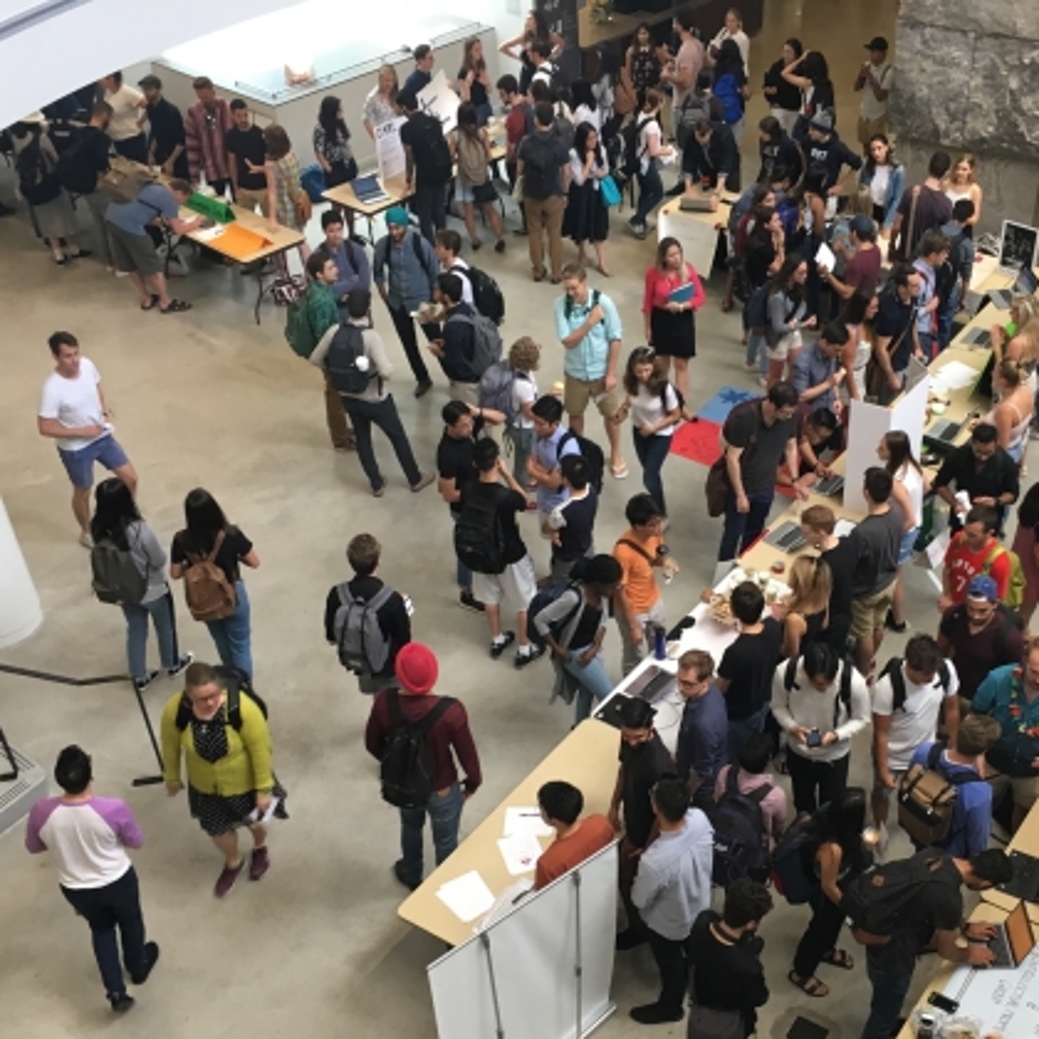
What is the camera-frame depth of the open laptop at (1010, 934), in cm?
612.9
